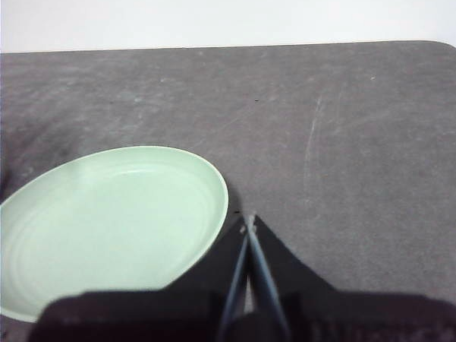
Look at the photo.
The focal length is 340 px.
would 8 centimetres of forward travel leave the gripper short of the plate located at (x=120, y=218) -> Yes
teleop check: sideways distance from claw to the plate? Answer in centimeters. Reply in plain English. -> Laterally, the plate lies away from the gripper tips by 11.4 centimetres to the left.
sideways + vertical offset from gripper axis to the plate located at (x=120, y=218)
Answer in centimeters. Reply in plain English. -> The sideways and vertical offset from the gripper's axis to the plate located at (x=120, y=218) is 11.4 centimetres to the left and 8.8 centimetres down.
